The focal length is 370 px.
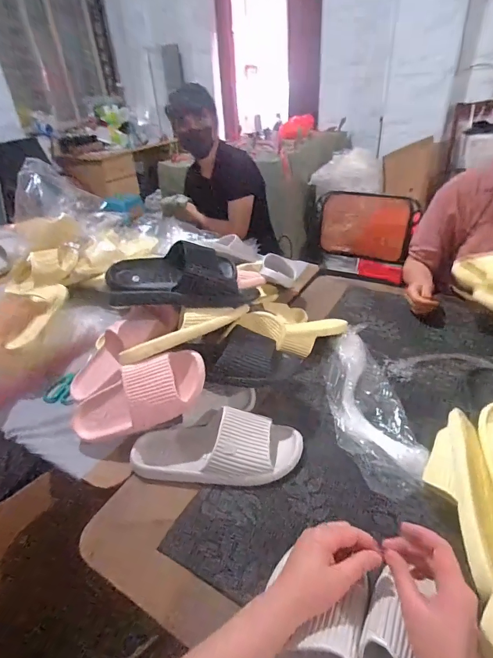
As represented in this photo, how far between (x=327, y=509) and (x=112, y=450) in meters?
0.382

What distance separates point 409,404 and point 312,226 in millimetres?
1981

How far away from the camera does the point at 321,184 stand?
255.8cm

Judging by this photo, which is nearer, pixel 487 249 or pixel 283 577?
pixel 283 577

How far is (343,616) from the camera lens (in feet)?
1.288

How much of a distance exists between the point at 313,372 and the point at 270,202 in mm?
1678

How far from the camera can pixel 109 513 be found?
22.29 inches

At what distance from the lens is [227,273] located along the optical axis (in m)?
0.810

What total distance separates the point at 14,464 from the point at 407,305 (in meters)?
1.085

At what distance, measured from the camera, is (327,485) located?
0.585 meters

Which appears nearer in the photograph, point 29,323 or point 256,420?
point 256,420

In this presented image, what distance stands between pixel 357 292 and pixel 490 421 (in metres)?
0.545

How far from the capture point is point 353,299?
102.5cm

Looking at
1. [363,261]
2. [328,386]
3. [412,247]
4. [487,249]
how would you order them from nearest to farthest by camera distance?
[328,386] < [487,249] < [412,247] < [363,261]

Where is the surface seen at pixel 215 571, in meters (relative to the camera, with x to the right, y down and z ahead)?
(-0.041, 0.323, 0.492)

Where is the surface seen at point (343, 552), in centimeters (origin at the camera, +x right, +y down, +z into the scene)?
(11.0, 25.2, 41.6)

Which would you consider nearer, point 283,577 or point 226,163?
point 283,577

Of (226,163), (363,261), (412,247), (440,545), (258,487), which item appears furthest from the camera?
(363,261)

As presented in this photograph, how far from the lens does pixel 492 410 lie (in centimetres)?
57.3

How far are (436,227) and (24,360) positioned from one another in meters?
1.156

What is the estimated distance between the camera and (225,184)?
1.475 m

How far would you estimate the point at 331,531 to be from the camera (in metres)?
0.427

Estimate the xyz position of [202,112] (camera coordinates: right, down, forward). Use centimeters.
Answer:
(-15.2, -74.9, 127.8)
